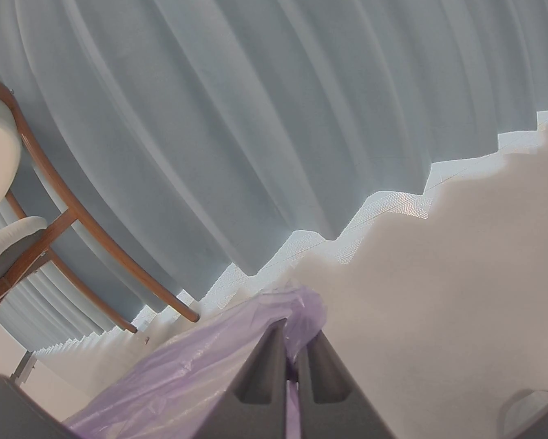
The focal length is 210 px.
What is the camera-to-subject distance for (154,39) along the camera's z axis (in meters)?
0.299

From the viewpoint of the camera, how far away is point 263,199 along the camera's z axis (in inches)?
18.58

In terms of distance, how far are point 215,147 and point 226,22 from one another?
0.737 ft

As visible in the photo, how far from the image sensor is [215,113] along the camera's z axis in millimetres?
389

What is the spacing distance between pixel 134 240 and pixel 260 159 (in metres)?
0.356

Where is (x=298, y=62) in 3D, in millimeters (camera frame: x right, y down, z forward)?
(38, -283, 325)

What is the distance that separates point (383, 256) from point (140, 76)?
559 millimetres

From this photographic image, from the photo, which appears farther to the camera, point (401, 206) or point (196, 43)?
point (401, 206)

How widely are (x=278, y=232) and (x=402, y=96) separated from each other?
38.9cm

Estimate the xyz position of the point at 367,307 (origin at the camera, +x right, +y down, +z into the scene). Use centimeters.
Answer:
(14.6, 13.9, 30.0)

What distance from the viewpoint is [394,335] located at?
239 mm

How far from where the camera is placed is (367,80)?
309 mm

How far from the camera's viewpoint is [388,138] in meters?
0.360

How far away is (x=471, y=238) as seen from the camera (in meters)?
0.261

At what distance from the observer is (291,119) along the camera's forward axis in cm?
33.2

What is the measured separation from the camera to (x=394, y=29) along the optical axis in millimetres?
266

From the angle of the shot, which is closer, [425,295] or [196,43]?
[425,295]

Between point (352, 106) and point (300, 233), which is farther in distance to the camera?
point (300, 233)

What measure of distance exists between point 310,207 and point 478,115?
0.422 m

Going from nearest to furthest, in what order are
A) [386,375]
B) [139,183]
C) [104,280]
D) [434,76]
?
[386,375], [434,76], [139,183], [104,280]

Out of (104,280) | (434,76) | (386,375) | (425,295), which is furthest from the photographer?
(104,280)

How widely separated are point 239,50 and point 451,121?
44.6 cm

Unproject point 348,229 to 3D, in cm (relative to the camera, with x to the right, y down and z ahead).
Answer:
(16.7, 2.3, 45.5)
